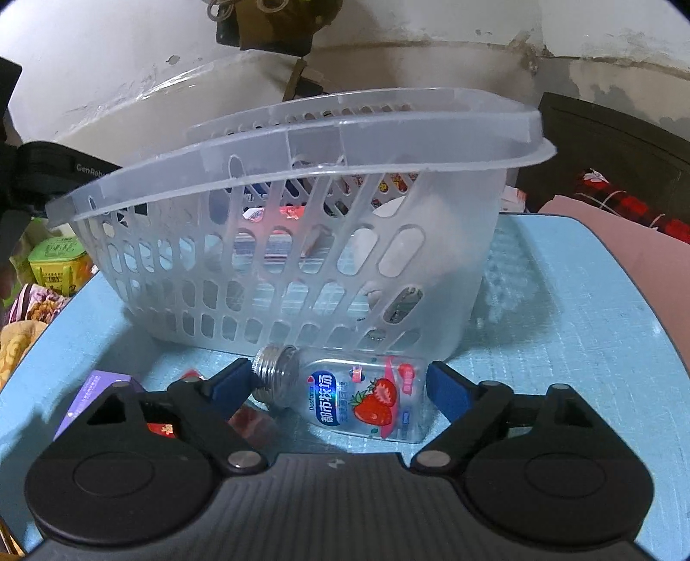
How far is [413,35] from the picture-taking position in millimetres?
690

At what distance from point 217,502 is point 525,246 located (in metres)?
0.277

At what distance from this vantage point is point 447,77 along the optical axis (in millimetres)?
778

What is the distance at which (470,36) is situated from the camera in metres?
0.696

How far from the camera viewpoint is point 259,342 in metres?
0.178

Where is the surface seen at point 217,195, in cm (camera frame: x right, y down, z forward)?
(-4.7, -3.7, 11.3)

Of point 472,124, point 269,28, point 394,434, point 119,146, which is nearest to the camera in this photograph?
point 472,124

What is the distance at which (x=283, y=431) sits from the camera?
0.474ft

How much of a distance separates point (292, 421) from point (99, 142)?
1.011m

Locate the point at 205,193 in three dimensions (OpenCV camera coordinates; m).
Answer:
(-0.053, -0.039, 0.114)

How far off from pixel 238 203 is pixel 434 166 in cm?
7.2

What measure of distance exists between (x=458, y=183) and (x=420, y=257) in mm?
34

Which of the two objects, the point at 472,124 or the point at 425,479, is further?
the point at 472,124

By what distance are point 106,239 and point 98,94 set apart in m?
0.904

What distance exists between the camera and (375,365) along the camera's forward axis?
0.126 metres

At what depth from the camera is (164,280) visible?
0.528 ft

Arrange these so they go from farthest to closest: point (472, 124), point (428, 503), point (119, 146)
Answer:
point (119, 146) > point (472, 124) > point (428, 503)

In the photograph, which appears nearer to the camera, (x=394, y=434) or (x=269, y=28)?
(x=394, y=434)

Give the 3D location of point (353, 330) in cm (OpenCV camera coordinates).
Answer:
(0.6, 1.9, 15.6)

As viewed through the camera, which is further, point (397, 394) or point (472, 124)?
point (397, 394)

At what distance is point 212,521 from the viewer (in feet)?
0.125

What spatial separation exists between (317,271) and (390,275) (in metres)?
0.031

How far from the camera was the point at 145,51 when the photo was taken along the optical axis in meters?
0.570
